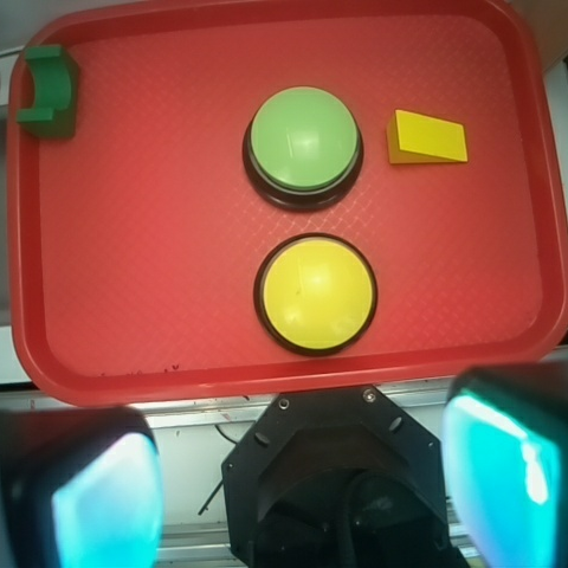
If a robot used the small smooth yellow wedge block located at [420, 139]'s position as its estimate of where the green button located at [304, 133] is, which way would that estimate be off in the image, left or right? right
Would light from a torch held at the green button located at [304, 133] have to travel left or right across the picture to reach the small smooth yellow wedge block located at [420, 139]? right
